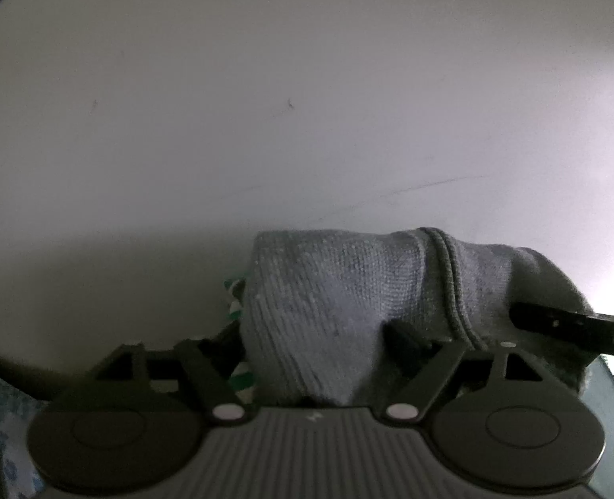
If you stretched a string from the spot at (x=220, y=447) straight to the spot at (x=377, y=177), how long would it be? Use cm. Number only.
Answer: 19.1
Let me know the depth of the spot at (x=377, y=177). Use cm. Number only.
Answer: 20.2
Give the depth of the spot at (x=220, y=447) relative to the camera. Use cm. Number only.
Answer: 4.9
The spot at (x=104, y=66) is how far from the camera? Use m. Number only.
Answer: 0.127
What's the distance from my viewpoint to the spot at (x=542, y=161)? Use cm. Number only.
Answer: 21.2
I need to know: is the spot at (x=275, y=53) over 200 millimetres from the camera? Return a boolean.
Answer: false
